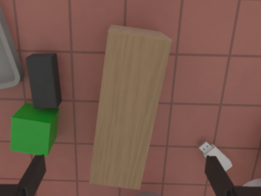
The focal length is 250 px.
Input: Which is farther from the spot the photo was taken from, the cube at pixel (34, 130) or the plug at pixel (214, 152)? Tell me briefly.
Output: That's the plug.
Input: By how much does the camera's distance to the spot at pixel (77, 192) exceed its distance to the block at pixel (128, 104)? Tell me briefly.
Output: About 0.115 m.
Input: Let me know the depth of the spot at pixel (70, 81). Tell me briefly.
Output: The camera is 0.279 m from the spot at pixel (70, 81).
Input: Which is at less depth: the spot at pixel (77, 192) or the spot at pixel (101, 22)? Tell me briefly.
Output: Pretty sure it's the spot at pixel (101, 22).
Input: If you stretched a string from the cube at pixel (34, 130) straight to the plug at pixel (214, 152), how long would it be? Tell me briefly.
Output: It comes to 0.211 m.
Input: How far does the camera sit from the spot at pixel (197, 20)? Tell me briefly.
Output: The camera is 0.262 m from the spot at pixel (197, 20).
